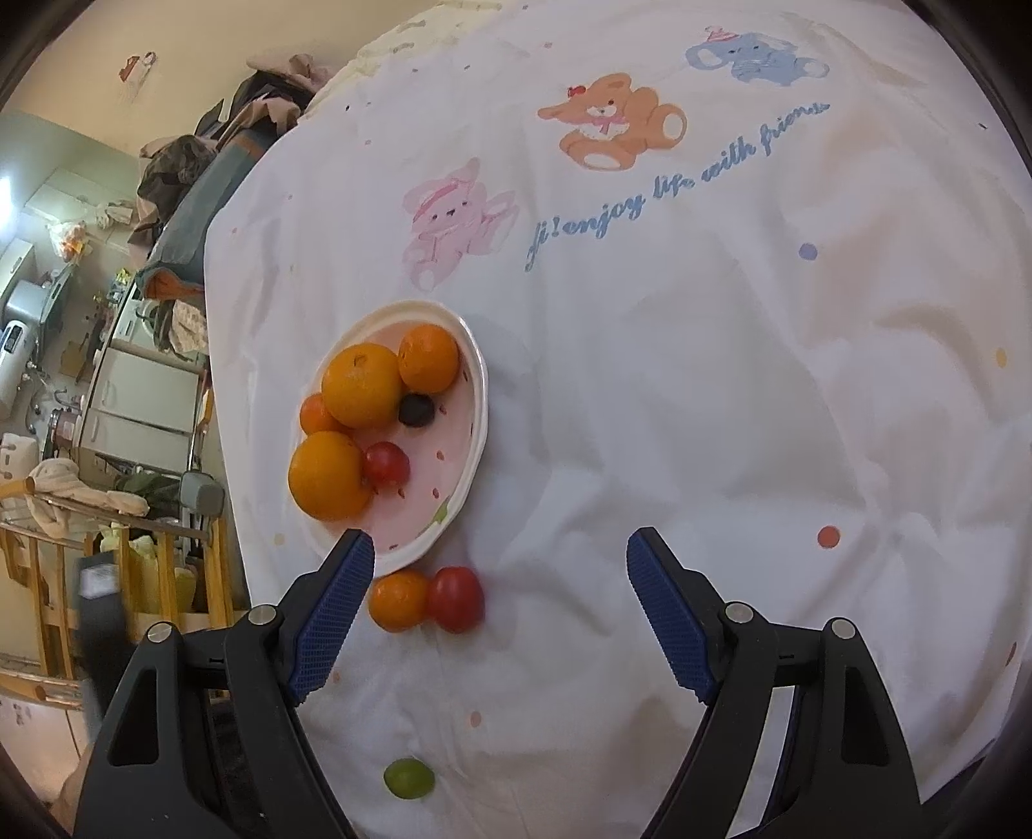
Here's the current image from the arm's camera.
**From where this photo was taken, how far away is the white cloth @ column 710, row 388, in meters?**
0.165 m.

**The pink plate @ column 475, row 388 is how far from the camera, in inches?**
9.0 in.

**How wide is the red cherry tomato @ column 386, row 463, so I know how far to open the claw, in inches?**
1.3 in.

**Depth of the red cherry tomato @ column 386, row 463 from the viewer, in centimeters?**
25.0 cm.

